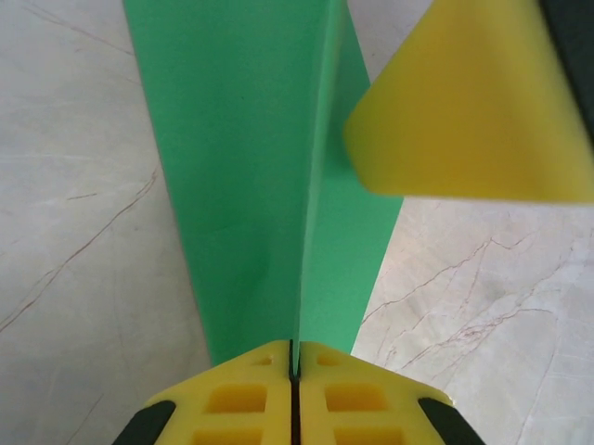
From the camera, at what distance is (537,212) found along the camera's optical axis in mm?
206

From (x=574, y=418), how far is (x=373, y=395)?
0.181 m

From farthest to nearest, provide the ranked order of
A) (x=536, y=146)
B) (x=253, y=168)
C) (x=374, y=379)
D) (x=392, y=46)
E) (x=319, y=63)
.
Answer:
1. (x=392, y=46)
2. (x=319, y=63)
3. (x=253, y=168)
4. (x=374, y=379)
5. (x=536, y=146)

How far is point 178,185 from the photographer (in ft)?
0.346

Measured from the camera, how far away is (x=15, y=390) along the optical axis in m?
0.079

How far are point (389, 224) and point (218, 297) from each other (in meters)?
0.075

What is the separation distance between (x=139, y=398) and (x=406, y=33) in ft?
0.611

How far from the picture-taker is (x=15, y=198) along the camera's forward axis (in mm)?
86

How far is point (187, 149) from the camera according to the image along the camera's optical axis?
109 mm

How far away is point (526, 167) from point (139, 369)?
0.308 ft

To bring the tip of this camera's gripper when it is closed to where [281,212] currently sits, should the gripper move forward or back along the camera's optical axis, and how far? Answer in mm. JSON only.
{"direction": "forward", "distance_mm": 27}

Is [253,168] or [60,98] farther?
[253,168]

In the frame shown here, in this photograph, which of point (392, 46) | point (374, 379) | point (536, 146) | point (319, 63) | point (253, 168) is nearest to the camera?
point (536, 146)

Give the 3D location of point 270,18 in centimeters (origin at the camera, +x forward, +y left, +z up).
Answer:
(13.5, 0.8, 7.7)

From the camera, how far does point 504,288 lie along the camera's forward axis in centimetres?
17.5

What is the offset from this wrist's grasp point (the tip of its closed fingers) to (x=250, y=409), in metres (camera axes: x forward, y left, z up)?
(-0.021, 0.009, -0.002)

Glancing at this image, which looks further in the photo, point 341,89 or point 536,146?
point 341,89

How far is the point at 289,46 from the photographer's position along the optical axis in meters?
0.137

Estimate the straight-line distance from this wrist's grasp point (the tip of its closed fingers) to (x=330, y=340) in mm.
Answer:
31

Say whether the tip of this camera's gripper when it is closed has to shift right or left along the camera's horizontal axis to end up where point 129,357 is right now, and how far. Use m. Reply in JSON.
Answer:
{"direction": "left", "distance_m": 0.042}

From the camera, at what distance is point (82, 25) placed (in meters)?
0.102

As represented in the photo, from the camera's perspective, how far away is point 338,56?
0.151 metres

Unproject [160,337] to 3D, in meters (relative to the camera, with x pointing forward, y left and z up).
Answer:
(0.096, 0.035, -0.030)

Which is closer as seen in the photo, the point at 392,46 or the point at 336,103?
the point at 336,103

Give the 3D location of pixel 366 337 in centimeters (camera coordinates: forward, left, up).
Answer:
(12.9, -2.6, -4.1)

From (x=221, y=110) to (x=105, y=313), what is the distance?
6.9cm

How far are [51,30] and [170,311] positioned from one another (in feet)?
0.271
